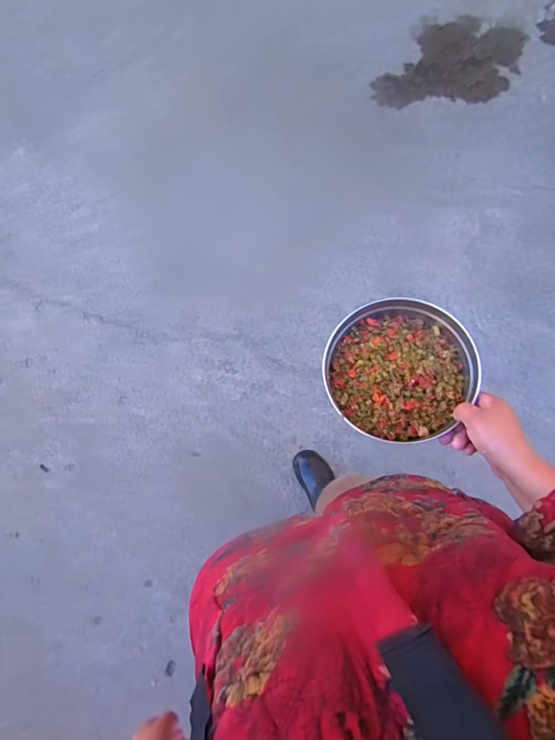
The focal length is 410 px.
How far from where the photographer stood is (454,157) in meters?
1.654

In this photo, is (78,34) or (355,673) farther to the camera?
(78,34)

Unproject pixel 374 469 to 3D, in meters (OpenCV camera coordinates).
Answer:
(0.324, 0.332, 1.378)

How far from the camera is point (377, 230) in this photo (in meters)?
1.548

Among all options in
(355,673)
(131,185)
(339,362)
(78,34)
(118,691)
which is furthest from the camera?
(78,34)

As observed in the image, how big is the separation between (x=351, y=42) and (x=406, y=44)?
0.768 feet

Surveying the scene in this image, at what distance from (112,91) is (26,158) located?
455 mm

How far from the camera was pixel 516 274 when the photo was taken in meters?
1.494

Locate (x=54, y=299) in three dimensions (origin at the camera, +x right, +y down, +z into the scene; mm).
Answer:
(-817, -258, 1507)

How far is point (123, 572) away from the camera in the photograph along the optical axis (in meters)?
1.298

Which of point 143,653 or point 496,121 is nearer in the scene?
point 143,653

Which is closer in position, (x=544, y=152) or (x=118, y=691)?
(x=118, y=691)

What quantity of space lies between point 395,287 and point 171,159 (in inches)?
39.43

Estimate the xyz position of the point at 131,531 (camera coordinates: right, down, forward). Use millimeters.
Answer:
(-469, 517, 1321)

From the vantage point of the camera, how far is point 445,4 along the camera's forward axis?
1.729 metres

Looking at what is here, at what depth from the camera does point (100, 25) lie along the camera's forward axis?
1.841 m

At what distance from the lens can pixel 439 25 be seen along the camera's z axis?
169.4 cm

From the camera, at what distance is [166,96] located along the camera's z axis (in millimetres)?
1701

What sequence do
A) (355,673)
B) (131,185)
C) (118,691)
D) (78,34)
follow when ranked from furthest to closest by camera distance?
(78,34) → (131,185) → (118,691) → (355,673)

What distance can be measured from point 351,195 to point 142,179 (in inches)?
32.00

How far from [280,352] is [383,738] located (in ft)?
4.163

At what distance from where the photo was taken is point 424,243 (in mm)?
1509

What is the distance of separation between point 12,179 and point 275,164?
1037mm
